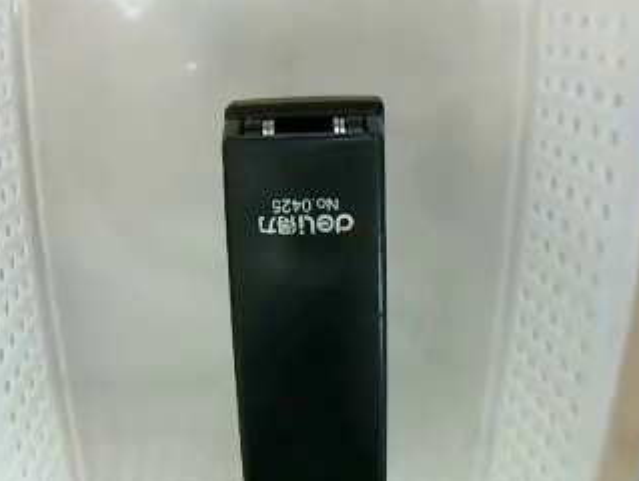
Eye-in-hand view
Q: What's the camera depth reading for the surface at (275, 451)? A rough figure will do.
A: ~12 centimetres
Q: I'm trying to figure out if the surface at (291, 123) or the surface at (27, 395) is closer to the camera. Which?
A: the surface at (291, 123)
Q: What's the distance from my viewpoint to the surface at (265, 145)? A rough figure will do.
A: ~12 centimetres
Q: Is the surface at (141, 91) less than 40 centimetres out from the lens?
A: yes
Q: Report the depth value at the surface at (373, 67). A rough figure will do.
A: ~26 centimetres
